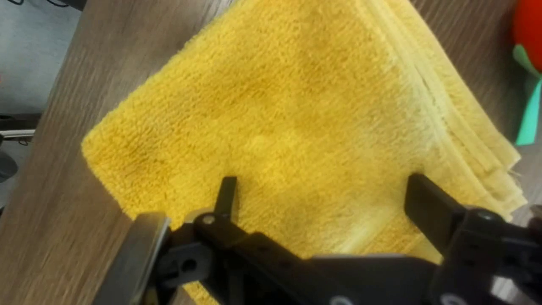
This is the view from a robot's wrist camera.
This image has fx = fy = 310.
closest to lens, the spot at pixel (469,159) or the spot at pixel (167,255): spot at pixel (167,255)
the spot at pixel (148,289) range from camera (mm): 85
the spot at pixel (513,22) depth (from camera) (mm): 156
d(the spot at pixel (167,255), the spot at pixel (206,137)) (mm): 72
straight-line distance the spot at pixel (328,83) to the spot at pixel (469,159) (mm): 80
